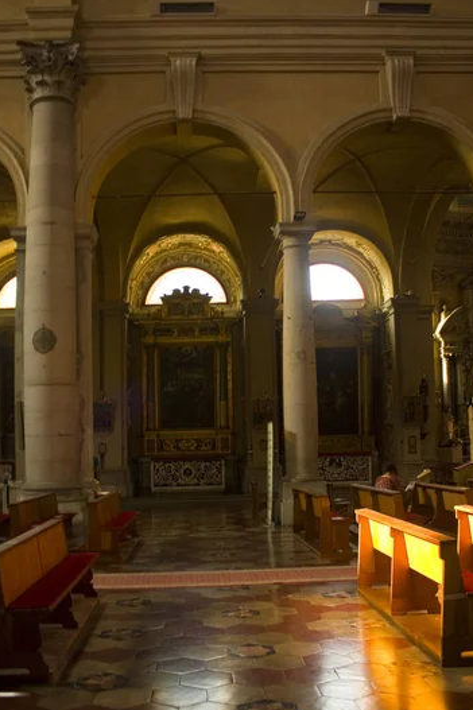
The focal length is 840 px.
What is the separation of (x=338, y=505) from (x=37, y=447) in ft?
16.0

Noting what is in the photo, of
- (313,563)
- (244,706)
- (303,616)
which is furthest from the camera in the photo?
(313,563)

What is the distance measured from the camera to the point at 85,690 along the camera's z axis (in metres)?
5.18

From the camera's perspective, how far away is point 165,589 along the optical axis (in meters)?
8.57

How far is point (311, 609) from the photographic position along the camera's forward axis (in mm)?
7434

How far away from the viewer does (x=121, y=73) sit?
45.2 feet

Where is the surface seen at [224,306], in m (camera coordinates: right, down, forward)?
(-0.32, -1.30, 22.45)

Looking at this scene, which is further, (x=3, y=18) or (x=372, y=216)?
(x=372, y=216)

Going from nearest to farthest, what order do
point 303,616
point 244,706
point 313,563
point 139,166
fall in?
1. point 244,706
2. point 303,616
3. point 313,563
4. point 139,166

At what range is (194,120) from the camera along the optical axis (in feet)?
45.2

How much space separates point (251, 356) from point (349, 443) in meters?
3.70

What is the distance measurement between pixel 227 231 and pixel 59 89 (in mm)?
8212

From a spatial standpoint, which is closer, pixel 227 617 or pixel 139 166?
pixel 227 617

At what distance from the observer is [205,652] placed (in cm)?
606

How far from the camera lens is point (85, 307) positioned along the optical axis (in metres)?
13.3

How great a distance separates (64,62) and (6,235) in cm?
858

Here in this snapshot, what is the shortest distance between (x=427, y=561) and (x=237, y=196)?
1426cm

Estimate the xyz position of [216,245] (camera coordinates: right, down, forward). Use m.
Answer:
(-0.54, -2.90, 22.21)

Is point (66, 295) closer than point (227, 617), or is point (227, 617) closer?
point (227, 617)

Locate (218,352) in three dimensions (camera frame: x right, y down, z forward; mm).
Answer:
(-453, -71, 21710)

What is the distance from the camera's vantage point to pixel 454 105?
14.0 m

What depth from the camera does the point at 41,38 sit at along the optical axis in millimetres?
13255

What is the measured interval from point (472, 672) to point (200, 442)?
53.3 ft
